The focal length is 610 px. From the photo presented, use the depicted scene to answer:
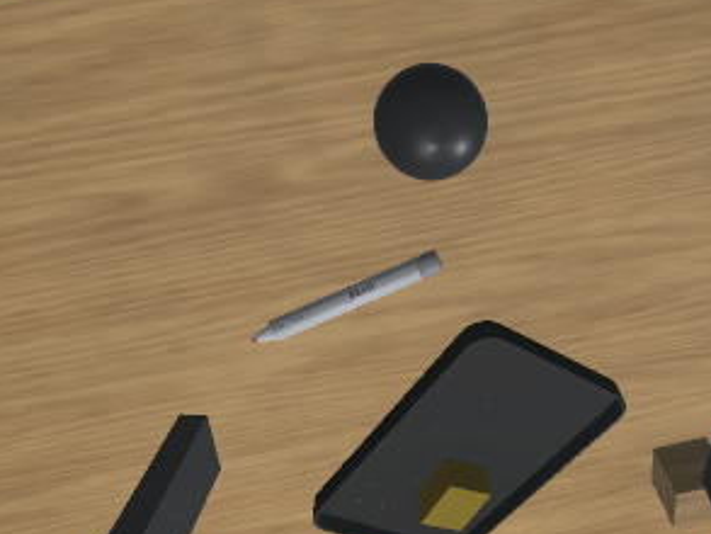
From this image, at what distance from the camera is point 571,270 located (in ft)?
0.961

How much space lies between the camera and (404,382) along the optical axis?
335mm

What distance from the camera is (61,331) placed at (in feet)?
1.020

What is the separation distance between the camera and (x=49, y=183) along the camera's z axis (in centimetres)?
26.8

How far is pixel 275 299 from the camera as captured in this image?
302 mm
